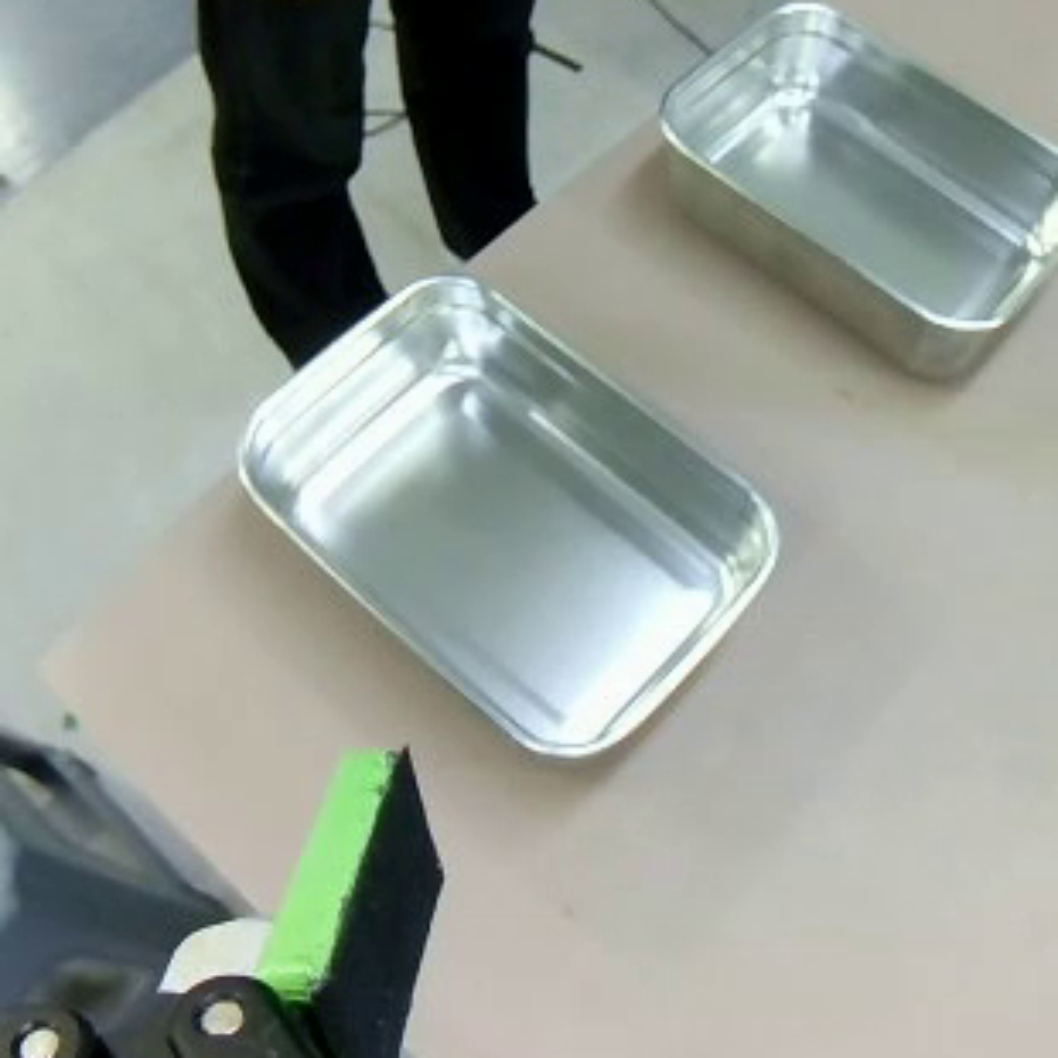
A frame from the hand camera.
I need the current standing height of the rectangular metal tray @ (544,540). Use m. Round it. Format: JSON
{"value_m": 0.05}

